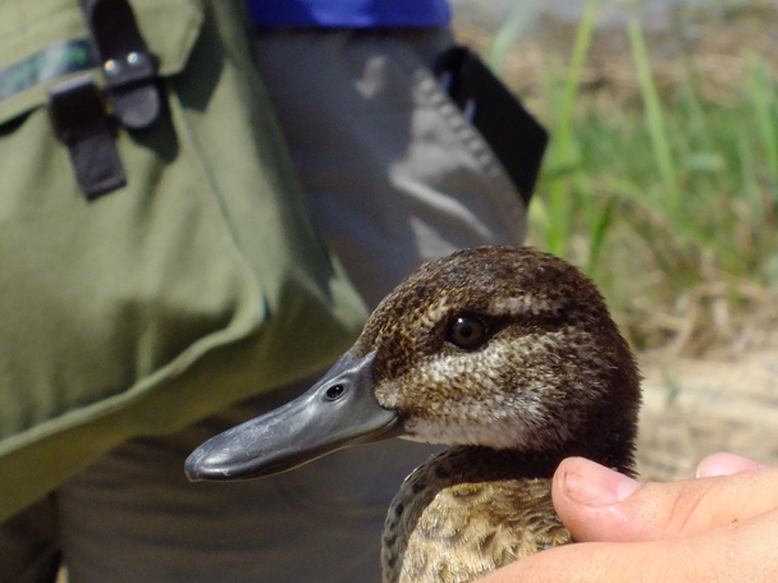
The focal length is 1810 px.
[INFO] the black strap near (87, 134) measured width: 2.3 cm
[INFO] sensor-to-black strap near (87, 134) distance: 76.1 cm
